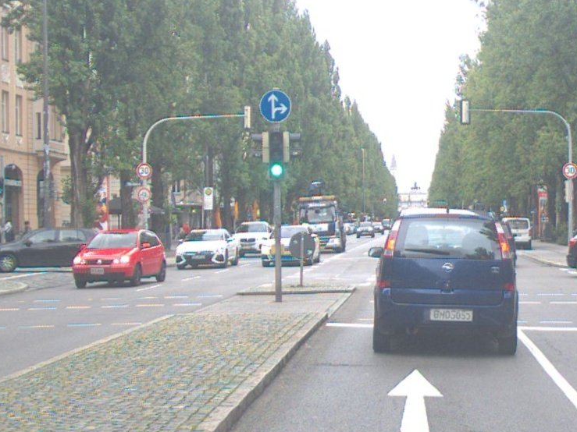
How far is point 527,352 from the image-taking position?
46.6 ft

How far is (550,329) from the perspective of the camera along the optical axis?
17.7 metres

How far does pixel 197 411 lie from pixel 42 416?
1076mm

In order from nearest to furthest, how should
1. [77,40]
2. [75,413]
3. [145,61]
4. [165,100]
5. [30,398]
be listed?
1. [75,413]
2. [30,398]
3. [77,40]
4. [145,61]
5. [165,100]

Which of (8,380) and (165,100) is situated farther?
(165,100)

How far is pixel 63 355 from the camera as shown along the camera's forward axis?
47.7 ft

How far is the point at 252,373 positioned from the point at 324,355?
2617mm

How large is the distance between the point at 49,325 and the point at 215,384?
9.86 m

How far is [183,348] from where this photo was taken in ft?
46.2

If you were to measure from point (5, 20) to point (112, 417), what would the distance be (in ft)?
224

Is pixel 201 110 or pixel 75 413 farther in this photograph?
pixel 201 110

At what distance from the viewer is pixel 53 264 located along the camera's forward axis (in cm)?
4350

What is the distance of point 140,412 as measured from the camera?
30.6 ft

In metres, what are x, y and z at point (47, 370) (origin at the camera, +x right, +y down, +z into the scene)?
(-2.31, 1.42, 12.56)

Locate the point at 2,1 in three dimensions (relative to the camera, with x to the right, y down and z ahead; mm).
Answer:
(-13448, -9692, 62035)

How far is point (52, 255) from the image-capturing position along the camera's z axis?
43.5 metres

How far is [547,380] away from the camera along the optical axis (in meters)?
12.0

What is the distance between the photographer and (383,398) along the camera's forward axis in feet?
35.4

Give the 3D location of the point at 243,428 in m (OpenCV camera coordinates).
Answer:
(-0.32, 1.49, 9.37)

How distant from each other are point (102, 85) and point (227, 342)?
4807 centimetres

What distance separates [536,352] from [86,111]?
48.2 meters

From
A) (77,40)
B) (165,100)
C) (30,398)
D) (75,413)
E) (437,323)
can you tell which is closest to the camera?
(75,413)

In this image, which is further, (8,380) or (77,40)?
(77,40)
